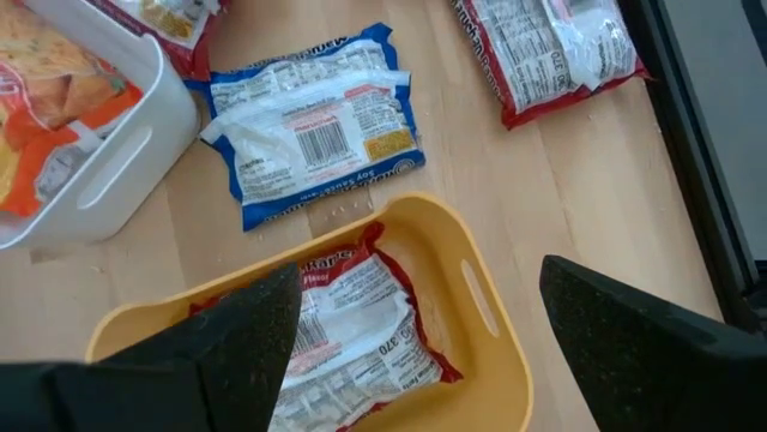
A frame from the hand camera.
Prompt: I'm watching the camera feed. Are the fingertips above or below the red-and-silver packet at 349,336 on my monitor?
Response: Above

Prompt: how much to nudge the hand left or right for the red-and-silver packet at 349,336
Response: Left 30 millimeters

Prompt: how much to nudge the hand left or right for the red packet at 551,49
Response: Right 108 millimeters

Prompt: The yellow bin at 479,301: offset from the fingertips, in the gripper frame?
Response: Right 46 millimeters, then down 71 millimeters, then forward 99 millimeters

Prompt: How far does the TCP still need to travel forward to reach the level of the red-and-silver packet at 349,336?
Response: Approx. 93 millimeters

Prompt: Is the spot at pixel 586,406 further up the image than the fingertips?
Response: No

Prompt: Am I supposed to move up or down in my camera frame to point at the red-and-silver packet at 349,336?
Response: Down

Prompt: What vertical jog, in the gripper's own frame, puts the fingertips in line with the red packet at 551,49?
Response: Up 68 millimeters

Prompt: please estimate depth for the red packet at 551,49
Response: Approx. 272 millimeters

